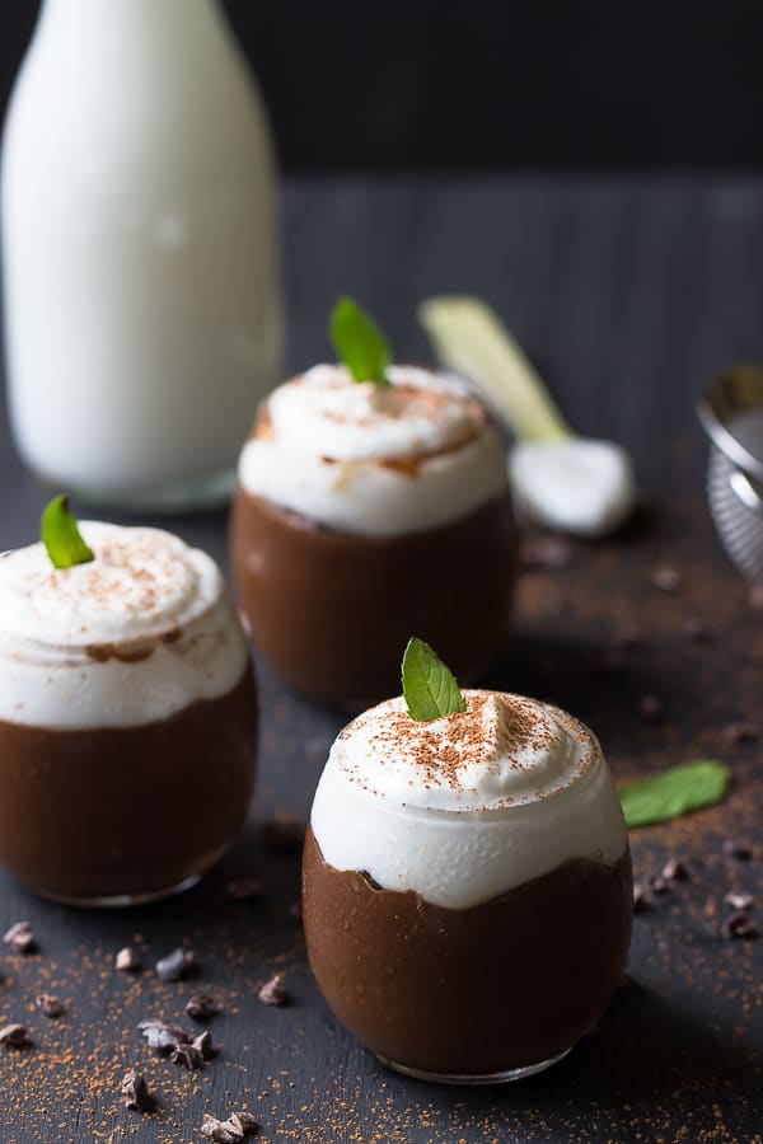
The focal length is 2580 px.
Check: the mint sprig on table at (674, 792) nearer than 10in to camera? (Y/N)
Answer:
N
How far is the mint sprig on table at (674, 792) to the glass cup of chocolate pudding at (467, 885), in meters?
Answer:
0.135m
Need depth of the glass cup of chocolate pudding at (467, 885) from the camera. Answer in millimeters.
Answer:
519mm
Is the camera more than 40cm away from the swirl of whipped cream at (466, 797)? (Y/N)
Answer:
Y
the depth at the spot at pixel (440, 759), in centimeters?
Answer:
52.6cm
